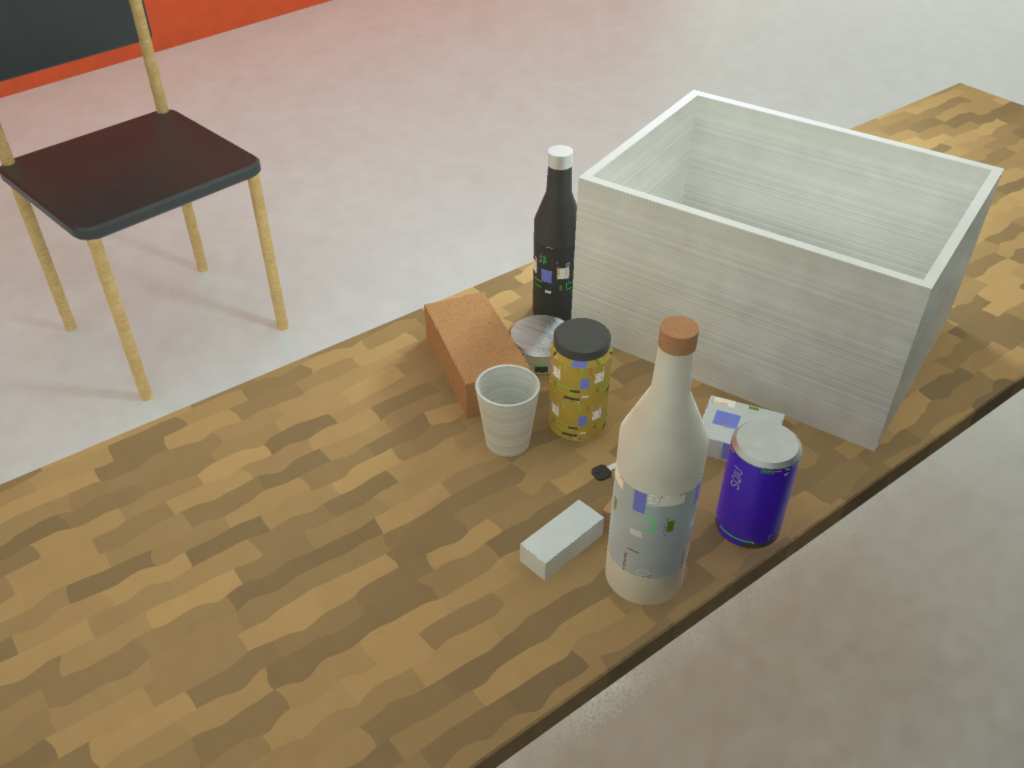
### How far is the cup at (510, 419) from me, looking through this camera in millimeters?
994 mm

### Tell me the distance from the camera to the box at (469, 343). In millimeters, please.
1112 mm

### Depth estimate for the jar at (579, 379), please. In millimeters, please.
993 mm

